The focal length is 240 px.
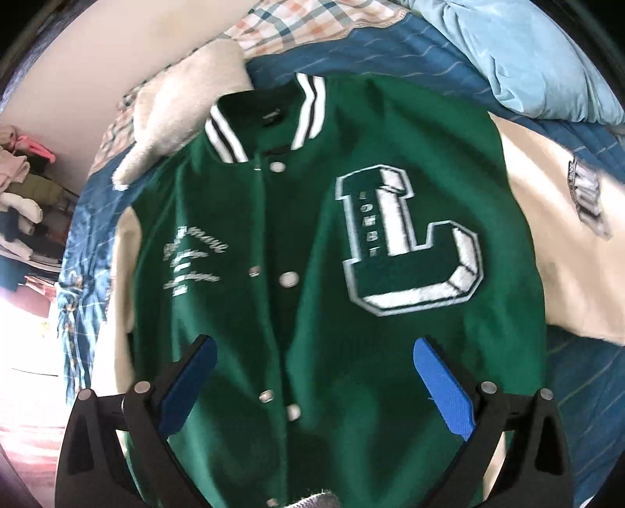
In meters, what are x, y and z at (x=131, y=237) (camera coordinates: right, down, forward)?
(-0.258, -0.039, 0.273)

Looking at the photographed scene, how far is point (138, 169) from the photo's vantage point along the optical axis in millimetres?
371

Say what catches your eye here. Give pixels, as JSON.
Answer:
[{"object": "green varsity jacket", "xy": [312, 273]}, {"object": "white fluffy cushion", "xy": [183, 105]}, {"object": "blue striped bedsheet", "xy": [586, 390]}, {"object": "light blue quilt", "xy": [527, 58]}, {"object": "plaid pillow", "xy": [305, 23]}]

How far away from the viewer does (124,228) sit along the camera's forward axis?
274mm

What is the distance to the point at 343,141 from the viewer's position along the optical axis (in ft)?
0.79

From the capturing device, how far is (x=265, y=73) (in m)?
0.34

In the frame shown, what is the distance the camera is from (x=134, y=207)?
285 millimetres

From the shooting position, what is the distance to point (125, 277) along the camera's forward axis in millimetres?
250

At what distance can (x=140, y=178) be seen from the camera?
1.293 ft

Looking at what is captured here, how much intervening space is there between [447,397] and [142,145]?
539 mm

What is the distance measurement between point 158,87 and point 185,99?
0.12 m

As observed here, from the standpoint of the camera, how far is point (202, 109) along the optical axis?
1.055 ft

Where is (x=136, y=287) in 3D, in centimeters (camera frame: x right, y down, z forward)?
(-21.1, 2.7, 23.3)
